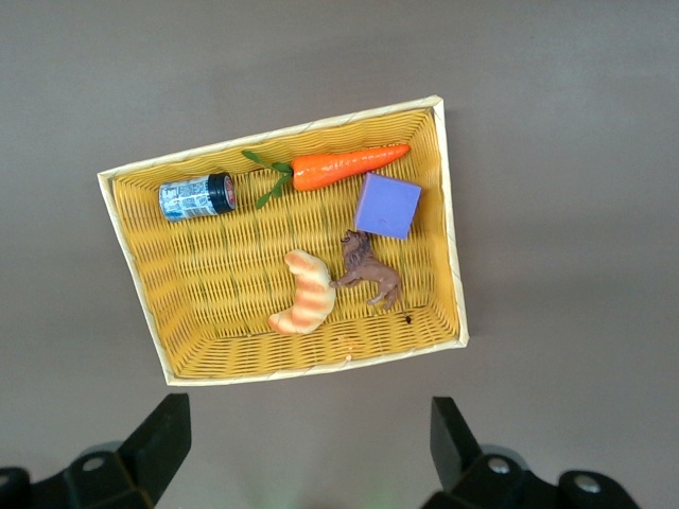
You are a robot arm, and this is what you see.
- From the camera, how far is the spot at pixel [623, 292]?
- 50.3 cm.
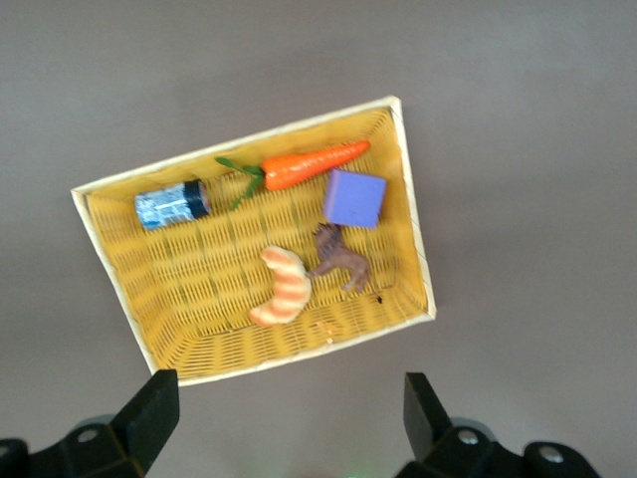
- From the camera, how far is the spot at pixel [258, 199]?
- 50.4 cm.
